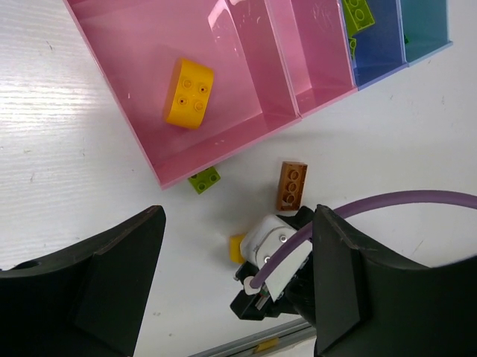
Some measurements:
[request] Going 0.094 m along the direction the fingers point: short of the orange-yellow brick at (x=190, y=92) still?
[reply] Yes.
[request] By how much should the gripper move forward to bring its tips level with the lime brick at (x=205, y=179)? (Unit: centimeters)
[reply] 12.3 cm.
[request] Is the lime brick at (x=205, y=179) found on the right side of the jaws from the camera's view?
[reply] No.
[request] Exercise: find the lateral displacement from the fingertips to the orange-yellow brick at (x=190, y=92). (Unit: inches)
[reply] Left 1.6 in.
